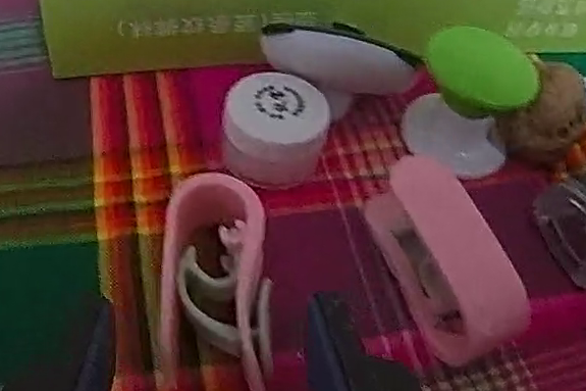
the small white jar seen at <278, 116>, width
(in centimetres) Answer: 2.6 centimetres
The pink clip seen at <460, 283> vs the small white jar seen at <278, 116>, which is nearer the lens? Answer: The pink clip
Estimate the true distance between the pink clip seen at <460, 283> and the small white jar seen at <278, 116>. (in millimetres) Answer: 61 millimetres
